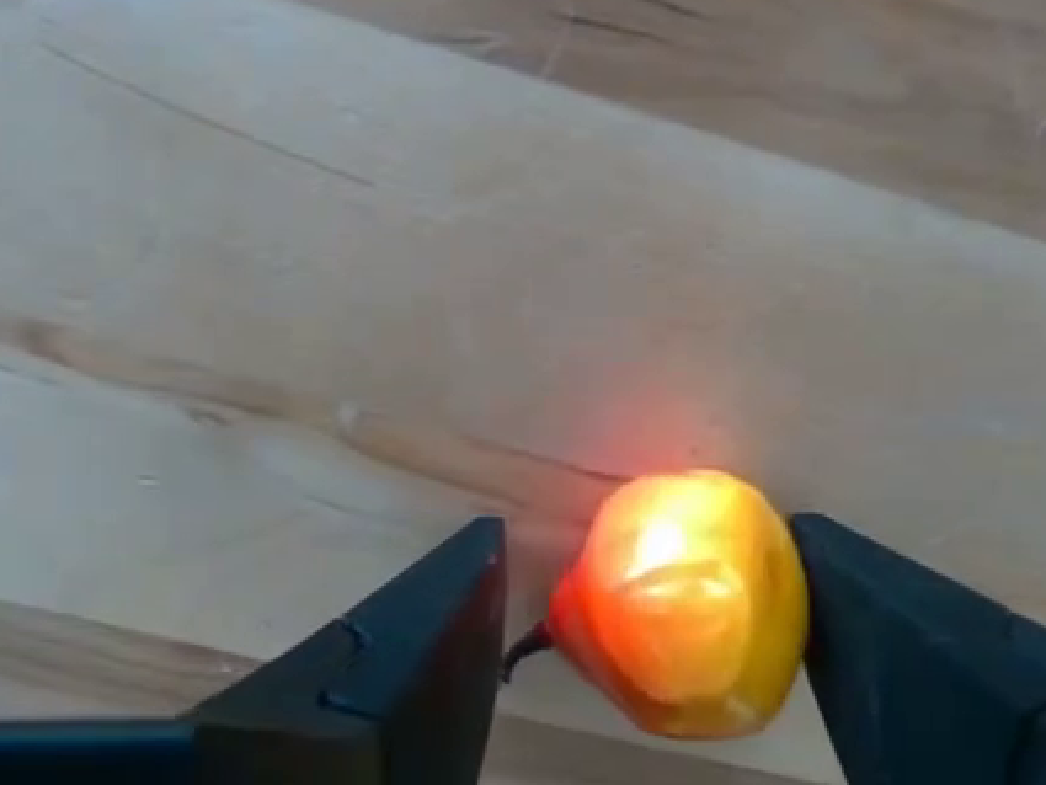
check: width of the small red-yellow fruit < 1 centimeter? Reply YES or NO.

NO

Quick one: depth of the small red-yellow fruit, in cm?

approximately 7.9 centimeters

